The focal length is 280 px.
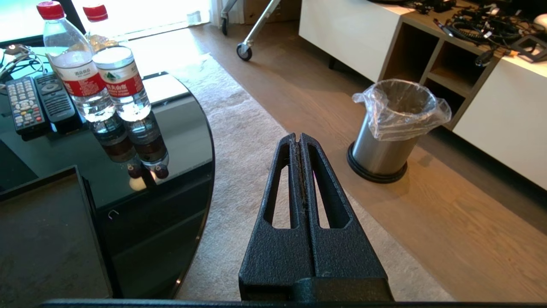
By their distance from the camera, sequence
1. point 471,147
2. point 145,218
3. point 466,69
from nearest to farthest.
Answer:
1. point 145,218
2. point 466,69
3. point 471,147

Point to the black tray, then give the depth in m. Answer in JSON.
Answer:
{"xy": [42, 239], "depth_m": 0.376}

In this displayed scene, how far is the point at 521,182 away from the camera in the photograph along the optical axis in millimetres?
1036

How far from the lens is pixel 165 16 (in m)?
1.914

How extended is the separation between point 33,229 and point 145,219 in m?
0.148

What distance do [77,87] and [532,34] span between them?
122.2cm

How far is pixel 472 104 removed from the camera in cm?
95.5

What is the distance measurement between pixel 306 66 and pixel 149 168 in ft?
4.286

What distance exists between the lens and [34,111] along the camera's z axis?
543 millimetres

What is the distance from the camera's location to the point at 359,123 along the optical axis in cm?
126.9

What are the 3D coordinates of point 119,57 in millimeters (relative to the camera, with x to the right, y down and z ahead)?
(-258, -172, 463)

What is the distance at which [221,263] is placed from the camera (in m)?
0.803

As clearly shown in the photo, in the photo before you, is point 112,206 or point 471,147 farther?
point 471,147

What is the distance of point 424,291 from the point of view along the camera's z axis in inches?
30.40

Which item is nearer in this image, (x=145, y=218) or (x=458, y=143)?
(x=145, y=218)

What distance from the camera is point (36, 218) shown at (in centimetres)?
39.7

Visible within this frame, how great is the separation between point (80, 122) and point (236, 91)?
91.3cm

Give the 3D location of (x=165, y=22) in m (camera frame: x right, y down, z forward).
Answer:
(-0.758, -0.969, 1.934)
